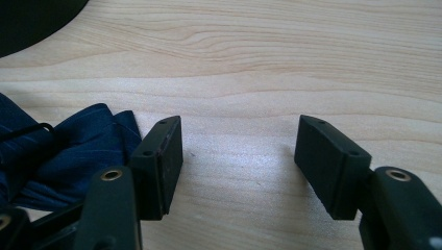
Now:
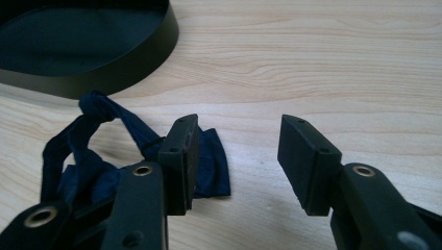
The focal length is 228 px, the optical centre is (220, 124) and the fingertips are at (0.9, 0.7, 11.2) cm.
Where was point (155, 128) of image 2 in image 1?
[47, 111]
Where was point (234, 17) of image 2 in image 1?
out of view
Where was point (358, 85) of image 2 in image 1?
[309, 59]
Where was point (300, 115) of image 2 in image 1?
[244, 93]
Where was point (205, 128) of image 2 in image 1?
[119, 110]
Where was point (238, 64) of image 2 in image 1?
[169, 28]
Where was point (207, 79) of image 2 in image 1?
[128, 46]
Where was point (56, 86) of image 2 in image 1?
out of view
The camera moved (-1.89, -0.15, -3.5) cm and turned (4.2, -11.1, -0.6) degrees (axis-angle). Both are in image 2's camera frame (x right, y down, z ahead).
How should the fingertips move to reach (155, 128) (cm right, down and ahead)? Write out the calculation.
Same point in image 1: (47, 111)
Lens distortion: small
Corrected for the turn = (47, 111) rotated by (-4.2, 11.1, 0.6) degrees = (109, 127)
Disparity in x = 109 - 155 = -46 px
Pixels from centre = 109 - 220 = -111 px
Depth = (focal length * move right - pixels from centre * move ahead) / disparity = (228 * (-1.89) - (-111) * (-3.5)) / (-46) = (-430.92 - 388.5) / (-46) = -819.42 / (-46) = 17.8 cm
Right of the camera = (x - centre x) * depth / focal length = (155 - 220) * 17.8 / 228 = -5.1 cm
Down from the camera = (y - centre y) * depth / focal length = (128 - 124) * 17.8 / 228 = 0.3 cm
From the fingertips = (right, down, depth) - fingertips = (-5.1, 0.3, 17.8) - (0.9, 0.7, 11.2) = (-6.0, -0.4, 6.6) cm
Between the fingers? no
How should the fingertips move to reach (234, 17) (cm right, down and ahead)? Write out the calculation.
Same point in image 1: out of view, so can't triangulate
Estimated depth ~ 24.1 cm
Right of the camera ~ 1.4 cm
Down from the camera ~ -11.5 cm
From the fingertips = (right, down, depth) - fingertips = (1.4, -11.5, 24.1) - (0.9, 0.7, 11.2) = (0.5, -12.2, 12.9) cm
Between the fingers? no
